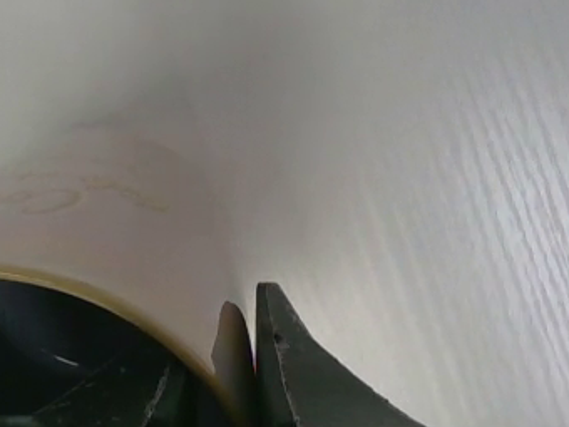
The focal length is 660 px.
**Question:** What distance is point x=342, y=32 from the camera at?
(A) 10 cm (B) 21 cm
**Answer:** B

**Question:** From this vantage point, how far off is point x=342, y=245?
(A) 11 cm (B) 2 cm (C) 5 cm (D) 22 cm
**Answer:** D

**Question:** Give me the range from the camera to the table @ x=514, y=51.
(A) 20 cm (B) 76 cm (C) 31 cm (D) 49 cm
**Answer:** A

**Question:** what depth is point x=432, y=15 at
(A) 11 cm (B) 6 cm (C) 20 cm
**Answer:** C

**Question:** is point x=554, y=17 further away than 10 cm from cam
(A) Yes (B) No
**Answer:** A

